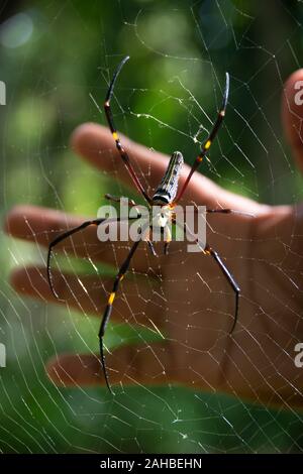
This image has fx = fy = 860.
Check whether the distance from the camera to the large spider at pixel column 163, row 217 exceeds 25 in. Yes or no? No
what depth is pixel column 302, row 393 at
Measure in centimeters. Pixel column 302, row 393 sits about 37.0 cm away.
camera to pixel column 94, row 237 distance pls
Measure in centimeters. It's 45.9 cm away.
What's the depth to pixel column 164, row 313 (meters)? Around 0.411 m.
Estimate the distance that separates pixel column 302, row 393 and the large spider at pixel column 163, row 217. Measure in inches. About 3.9 in apart.
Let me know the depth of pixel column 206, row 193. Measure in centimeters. 39.4 cm or so.
